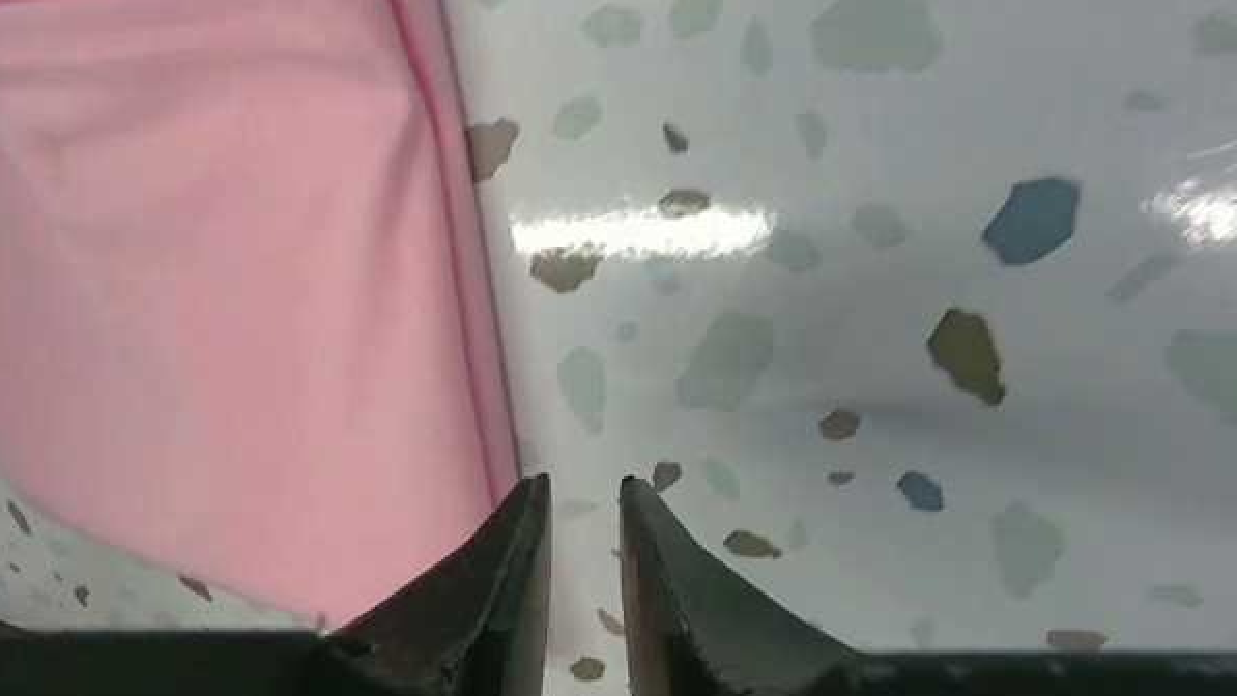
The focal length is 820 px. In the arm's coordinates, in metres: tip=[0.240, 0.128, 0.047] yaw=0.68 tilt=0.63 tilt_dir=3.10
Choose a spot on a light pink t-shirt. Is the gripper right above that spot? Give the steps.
Light pink t-shirt: pixel (197, 266)
Going straight down, the gripper lands at: (669, 401)
Error right in the image ≈ -0.145 m
Error up in the image ≈ 0.010 m
Image right, in the arm's axes = (cos(yaw), sin(yaw)) = (cos(0.68), sin(0.68)) = (0.778, 0.629)
Image up, in the arm's axes = (-sin(yaw), cos(yaw)) = (-0.629, 0.778)
Move = error right × image right + error up × image up = -0.145 × (0.778, 0.629) + 0.010 × (-0.629, 0.778) = (-0.119, -0.083) m
Target = tip + move = (0.240, 0.128) + (-0.119, -0.083) = (0.121, 0.045) m
Distance to move = √((-0.119)² + (-0.083)²) = 0.145 m
Lined up (within 0.02 m)? 0.145 ≥ 0.02, so no
